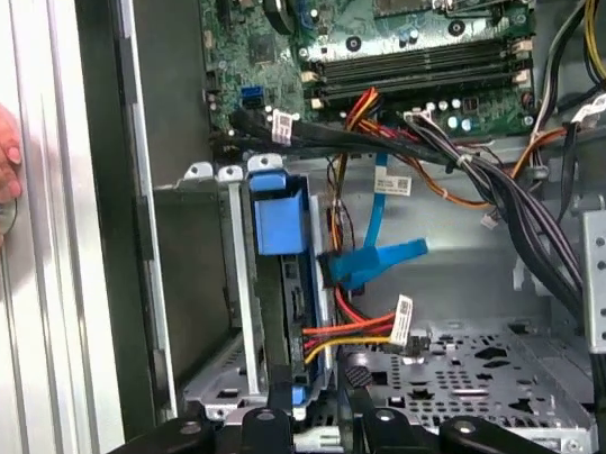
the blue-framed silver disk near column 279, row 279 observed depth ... 22.2 cm
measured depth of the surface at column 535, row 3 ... 32.1 cm
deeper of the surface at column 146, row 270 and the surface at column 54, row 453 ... the surface at column 54, row 453
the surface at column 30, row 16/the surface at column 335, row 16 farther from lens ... the surface at column 30, row 16
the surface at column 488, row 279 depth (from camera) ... 35.2 cm
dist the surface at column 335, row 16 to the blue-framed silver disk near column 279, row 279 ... 22.2 cm
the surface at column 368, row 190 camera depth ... 36.1 cm
